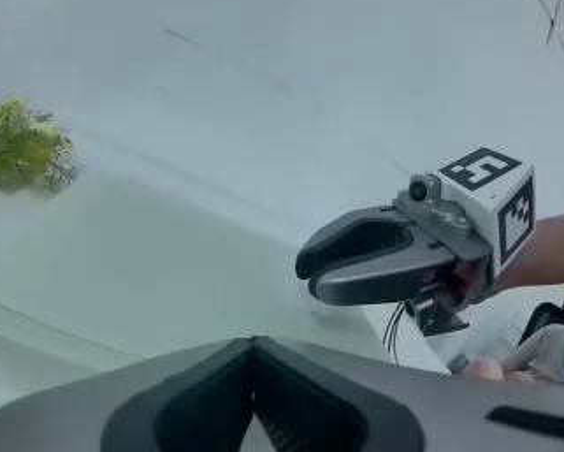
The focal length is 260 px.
depth order the point at (396, 269) vs the point at (225, 204) - farther: The point at (225, 204).
the point at (252, 148) depth estimate: 65.8 centimetres.
depth to the point at (39, 55): 39.6 centimetres.
real distance the point at (39, 55) to the point at (396, 269): 81.0 centimetres.
line length the point at (104, 87) to the point at (252, 148): 40.0 centimetres.
